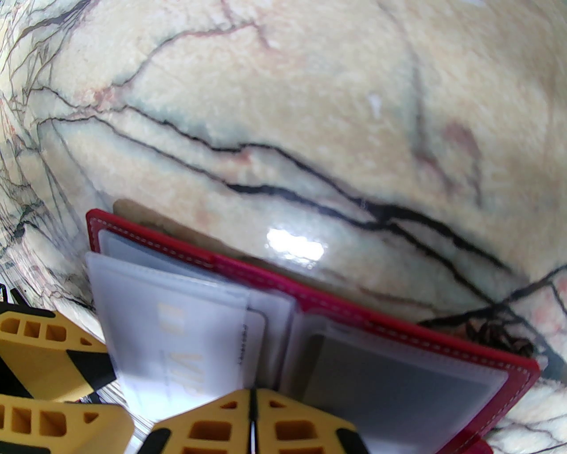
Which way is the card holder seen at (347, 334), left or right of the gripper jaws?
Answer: right
